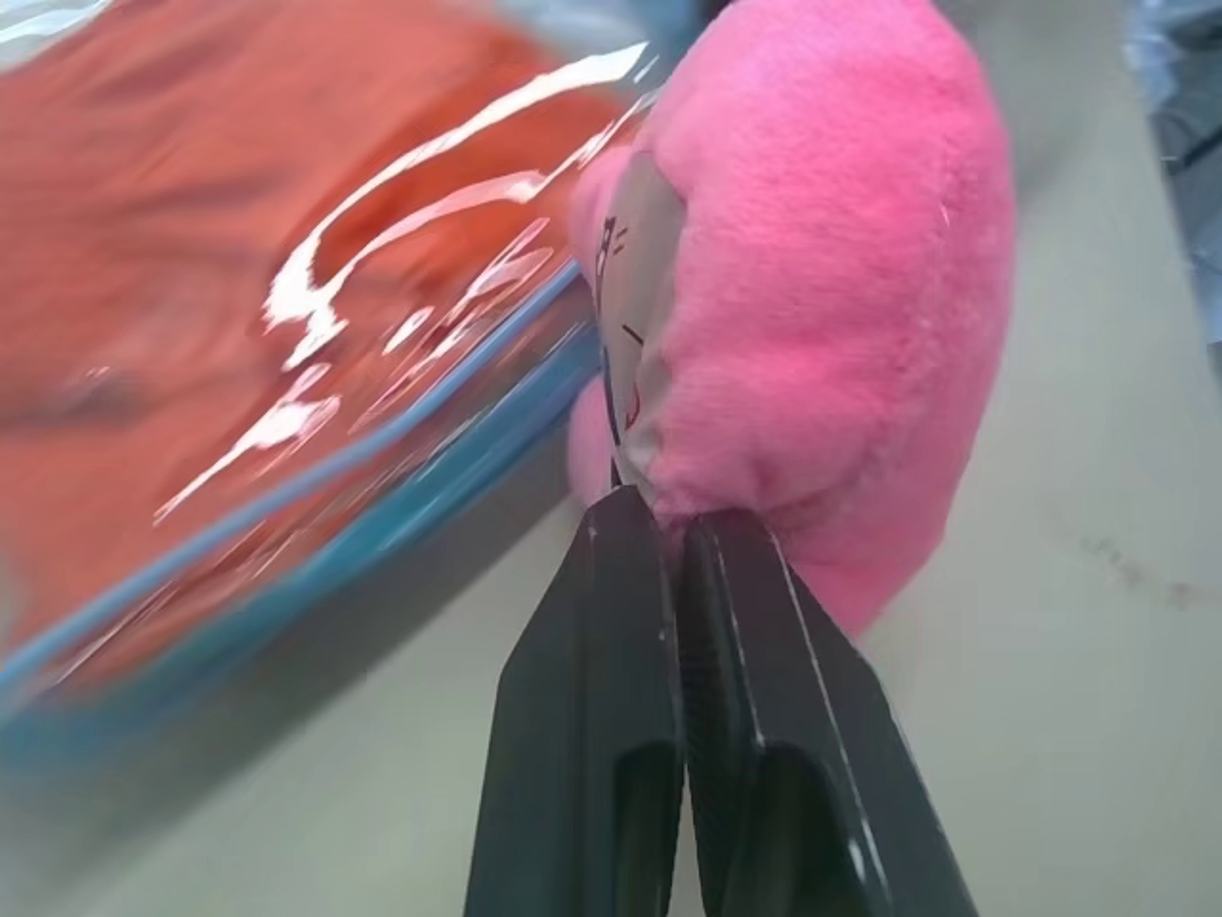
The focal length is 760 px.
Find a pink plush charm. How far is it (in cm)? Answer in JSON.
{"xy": [795, 243], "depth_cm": 7.4}
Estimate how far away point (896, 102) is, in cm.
7.7
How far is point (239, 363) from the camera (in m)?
0.159
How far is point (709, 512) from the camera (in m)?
0.079
